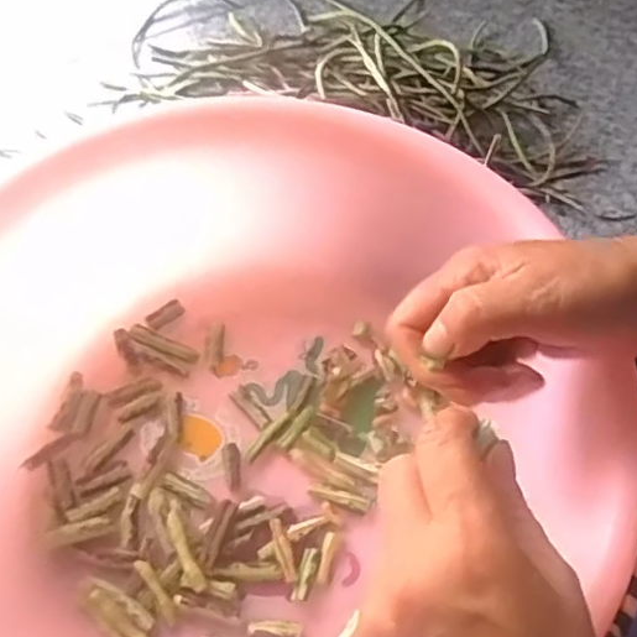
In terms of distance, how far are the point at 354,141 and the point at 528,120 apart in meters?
0.598

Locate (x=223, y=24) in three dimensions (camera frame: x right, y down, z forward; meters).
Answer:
(-0.122, -0.395, 1.020)

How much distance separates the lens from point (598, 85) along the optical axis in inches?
37.36

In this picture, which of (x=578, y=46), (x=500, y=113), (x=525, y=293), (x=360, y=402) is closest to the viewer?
(x=525, y=293)

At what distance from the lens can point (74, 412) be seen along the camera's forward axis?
396 millimetres

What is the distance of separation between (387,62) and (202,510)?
0.675 metres

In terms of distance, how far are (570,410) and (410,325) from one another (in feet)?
0.250

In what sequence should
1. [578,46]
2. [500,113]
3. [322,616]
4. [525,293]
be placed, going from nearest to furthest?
[525,293] → [322,616] → [500,113] → [578,46]

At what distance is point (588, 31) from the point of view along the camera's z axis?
998 millimetres

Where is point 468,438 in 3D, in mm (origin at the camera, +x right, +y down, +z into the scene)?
(48, 39, 227)

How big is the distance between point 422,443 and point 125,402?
0.718 ft

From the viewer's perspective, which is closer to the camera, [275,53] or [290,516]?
[290,516]

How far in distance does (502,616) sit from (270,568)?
0.182 m

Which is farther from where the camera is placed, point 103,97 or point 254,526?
point 103,97

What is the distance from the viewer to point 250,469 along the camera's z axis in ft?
1.276

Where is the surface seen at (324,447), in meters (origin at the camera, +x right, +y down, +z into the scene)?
(0.005, 0.070, 0.394)

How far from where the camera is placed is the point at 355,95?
2.817 ft

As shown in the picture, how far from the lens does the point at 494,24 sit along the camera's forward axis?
1.012 m

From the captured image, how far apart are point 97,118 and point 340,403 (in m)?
0.685

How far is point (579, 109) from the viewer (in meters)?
0.933

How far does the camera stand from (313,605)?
0.360 meters

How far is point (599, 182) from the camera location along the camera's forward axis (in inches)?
34.74
